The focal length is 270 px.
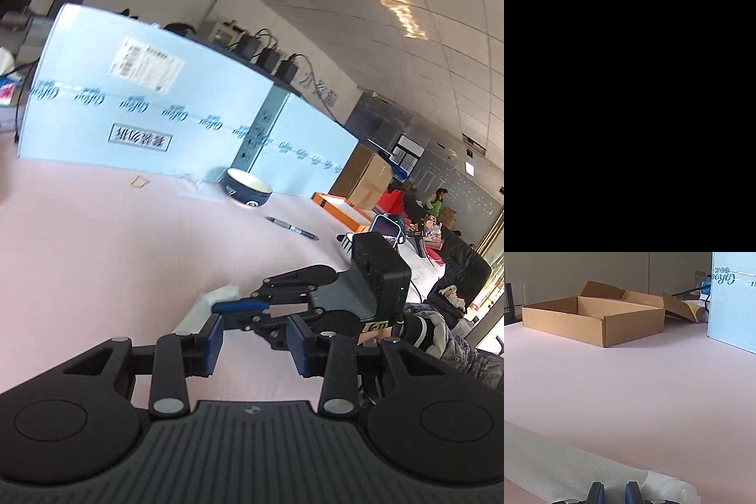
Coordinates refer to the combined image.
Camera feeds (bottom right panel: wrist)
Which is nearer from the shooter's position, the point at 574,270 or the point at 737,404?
the point at 737,404

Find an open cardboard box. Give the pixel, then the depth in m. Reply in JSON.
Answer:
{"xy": [595, 322], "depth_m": 0.432}

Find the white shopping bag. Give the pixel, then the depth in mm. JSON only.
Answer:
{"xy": [546, 462], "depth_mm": 177}

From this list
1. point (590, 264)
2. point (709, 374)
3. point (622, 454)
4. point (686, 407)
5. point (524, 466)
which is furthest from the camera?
point (590, 264)

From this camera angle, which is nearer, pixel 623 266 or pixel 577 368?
pixel 577 368

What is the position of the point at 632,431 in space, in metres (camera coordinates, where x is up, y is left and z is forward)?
(-0.045, -0.002, 0.230)

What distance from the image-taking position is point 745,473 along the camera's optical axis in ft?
0.598

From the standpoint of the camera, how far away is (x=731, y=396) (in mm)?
296

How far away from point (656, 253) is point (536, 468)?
2.347 m

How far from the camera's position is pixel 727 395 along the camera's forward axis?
0.298m

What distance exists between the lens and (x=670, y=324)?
2.009 ft

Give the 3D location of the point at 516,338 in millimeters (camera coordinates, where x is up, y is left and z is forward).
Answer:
(86, 224, 515)

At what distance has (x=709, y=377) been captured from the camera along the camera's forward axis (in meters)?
0.344

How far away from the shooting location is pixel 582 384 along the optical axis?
31.3cm

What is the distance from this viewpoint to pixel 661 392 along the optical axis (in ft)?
0.985

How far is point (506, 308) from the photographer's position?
1.370 metres

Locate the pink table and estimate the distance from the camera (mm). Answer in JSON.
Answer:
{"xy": [657, 407], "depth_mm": 269}

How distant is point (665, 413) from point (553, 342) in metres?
0.295

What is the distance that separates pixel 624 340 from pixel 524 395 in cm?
22.6

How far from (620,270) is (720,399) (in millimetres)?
1930
